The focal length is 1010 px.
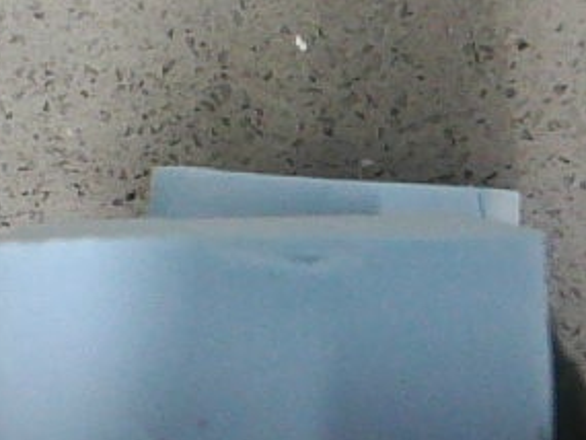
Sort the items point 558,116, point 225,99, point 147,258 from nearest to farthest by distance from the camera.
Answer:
point 147,258 → point 558,116 → point 225,99

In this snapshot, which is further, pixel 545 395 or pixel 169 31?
pixel 169 31

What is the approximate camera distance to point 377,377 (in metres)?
0.09

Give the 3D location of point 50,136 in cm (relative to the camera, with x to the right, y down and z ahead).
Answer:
(-6.0, -2.1, 24.7)

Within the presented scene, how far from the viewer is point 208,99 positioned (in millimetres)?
235

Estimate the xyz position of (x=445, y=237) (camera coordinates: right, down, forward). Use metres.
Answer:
(0.014, 0.002, 0.094)

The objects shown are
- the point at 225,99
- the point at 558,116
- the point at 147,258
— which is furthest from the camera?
the point at 225,99

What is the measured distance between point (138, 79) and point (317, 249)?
15.8 cm

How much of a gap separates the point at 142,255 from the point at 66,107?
165 mm

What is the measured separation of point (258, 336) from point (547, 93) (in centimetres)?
14.0

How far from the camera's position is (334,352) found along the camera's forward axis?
91 millimetres

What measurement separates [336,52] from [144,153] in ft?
0.17

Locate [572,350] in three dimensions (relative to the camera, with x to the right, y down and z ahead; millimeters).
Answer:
(57, 27, 211)

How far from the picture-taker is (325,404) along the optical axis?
9.1 cm

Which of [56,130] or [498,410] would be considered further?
[56,130]

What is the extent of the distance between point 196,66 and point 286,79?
0.074 feet

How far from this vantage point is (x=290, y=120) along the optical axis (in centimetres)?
22.9

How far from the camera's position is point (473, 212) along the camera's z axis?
8.15 inches

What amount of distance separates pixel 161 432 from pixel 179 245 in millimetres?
17

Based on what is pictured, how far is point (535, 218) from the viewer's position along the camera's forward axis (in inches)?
8.39

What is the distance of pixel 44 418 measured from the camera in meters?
0.09

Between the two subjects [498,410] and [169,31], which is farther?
[169,31]

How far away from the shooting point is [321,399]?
0.09 metres
